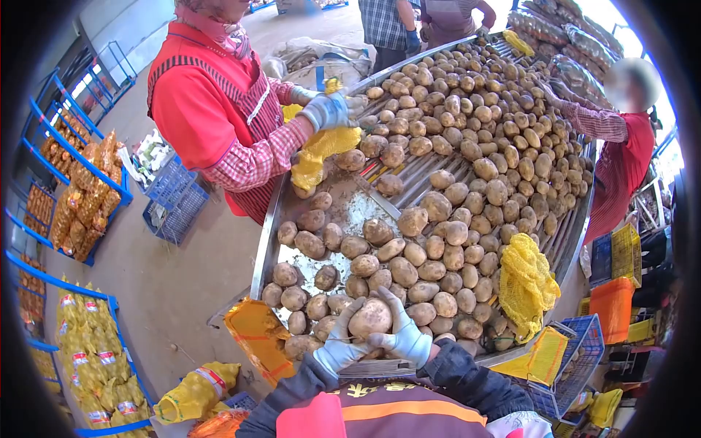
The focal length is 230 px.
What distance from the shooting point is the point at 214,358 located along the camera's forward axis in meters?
1.184

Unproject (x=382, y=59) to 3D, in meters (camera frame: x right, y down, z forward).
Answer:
(0.269, -1.250, 1.341)

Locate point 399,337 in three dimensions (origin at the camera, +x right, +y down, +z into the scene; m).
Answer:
(0.084, 0.182, 0.322)

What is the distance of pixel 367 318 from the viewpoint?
1.120 feet

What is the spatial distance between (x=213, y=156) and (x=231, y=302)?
18.73 inches

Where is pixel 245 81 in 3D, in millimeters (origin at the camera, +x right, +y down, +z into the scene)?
(-208, -294, 355)

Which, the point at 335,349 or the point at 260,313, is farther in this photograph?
the point at 260,313

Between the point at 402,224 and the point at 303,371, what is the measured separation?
1.324 feet

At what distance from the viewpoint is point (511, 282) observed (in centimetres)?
43.6

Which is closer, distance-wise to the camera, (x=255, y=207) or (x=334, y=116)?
(x=334, y=116)

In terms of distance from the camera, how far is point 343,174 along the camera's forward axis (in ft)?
2.144

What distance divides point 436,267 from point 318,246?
0.297 meters

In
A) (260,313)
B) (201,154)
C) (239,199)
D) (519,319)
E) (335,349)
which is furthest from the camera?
(260,313)

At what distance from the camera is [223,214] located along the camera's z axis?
149.2 centimetres

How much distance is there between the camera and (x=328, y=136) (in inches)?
19.62

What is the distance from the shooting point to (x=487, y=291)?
18.49 inches

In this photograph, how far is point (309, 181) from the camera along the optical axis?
59.7cm

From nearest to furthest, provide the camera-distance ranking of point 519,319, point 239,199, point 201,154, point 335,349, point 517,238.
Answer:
point 201,154
point 335,349
point 519,319
point 517,238
point 239,199

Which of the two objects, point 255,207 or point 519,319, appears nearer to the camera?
point 519,319

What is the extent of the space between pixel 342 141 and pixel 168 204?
4.584 feet

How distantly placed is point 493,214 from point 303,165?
1.687 feet

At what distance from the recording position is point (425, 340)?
0.322 meters

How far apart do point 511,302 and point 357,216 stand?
472mm
